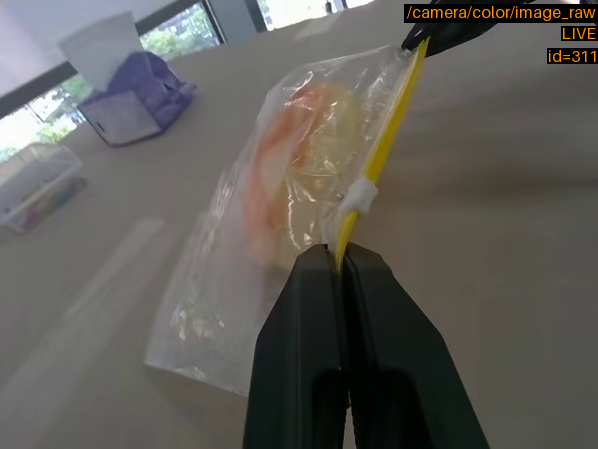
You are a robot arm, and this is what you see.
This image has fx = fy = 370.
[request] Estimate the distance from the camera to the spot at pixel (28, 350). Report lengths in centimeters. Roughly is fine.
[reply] About 23cm.
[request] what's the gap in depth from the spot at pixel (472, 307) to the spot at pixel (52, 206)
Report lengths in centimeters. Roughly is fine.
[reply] About 24cm.
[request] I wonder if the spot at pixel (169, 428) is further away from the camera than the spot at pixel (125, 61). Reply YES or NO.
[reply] NO.
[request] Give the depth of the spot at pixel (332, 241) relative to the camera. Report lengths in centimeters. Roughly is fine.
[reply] About 9cm.
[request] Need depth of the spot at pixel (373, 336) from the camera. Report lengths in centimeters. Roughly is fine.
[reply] About 6cm.
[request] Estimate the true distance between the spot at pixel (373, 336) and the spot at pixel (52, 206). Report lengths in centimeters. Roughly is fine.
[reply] About 43cm.
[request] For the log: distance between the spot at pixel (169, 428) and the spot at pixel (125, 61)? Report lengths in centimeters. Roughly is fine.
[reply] About 44cm.
